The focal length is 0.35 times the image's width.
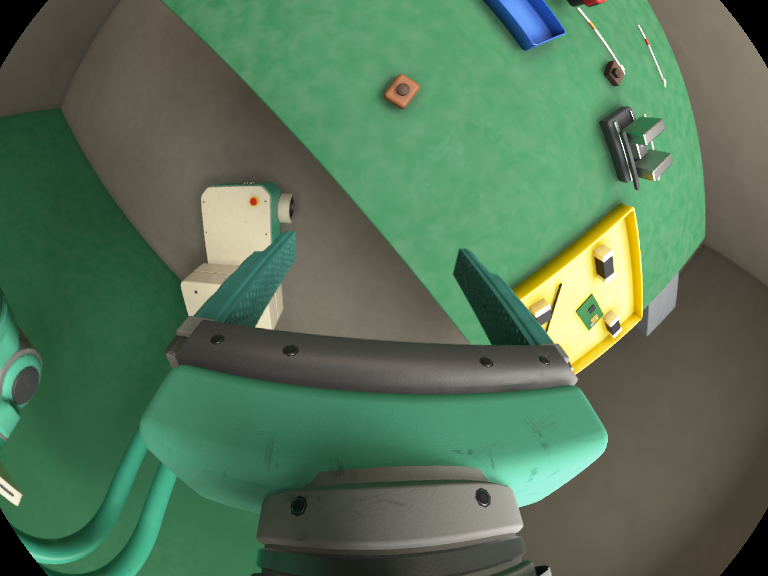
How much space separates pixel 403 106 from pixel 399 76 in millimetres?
61

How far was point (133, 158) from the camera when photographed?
3.132ft

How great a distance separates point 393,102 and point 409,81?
0.05 m

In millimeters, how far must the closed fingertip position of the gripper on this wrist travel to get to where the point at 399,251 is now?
371

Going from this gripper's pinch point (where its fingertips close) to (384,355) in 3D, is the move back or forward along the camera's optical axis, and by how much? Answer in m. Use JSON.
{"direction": "back", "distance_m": 0.132}

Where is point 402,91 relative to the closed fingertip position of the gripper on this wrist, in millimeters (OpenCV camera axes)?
(38, -317, 173)

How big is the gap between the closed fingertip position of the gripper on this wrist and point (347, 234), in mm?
1144

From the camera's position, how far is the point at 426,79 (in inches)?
15.71

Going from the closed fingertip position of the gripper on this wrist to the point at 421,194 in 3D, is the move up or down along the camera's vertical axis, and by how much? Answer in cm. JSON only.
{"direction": "up", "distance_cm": 16.2}

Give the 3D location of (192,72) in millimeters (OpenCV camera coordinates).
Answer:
(-994, -1119, 799)

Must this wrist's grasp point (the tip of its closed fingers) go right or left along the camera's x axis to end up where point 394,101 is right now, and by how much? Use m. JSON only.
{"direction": "right", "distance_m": 0.024}

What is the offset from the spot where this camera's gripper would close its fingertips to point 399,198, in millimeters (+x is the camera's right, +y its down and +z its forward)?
(37, -153, 310)

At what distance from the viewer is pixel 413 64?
383mm

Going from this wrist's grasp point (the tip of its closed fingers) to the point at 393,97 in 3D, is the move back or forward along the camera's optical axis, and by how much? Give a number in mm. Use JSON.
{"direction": "forward", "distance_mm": 187}

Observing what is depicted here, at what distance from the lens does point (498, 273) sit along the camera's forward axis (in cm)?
61.0

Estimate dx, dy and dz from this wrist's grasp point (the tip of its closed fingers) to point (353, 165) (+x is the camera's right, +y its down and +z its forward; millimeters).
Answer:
(-54, -210, 273)

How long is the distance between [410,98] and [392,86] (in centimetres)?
4.0

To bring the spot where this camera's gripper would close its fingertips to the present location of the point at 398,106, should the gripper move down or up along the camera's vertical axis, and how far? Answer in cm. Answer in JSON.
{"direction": "up", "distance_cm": 30.3}

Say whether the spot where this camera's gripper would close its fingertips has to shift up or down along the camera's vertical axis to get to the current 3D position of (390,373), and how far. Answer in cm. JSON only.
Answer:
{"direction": "down", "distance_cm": 5.0}

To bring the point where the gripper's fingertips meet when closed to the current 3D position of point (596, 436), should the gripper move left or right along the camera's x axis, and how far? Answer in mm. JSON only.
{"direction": "right", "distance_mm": 64}
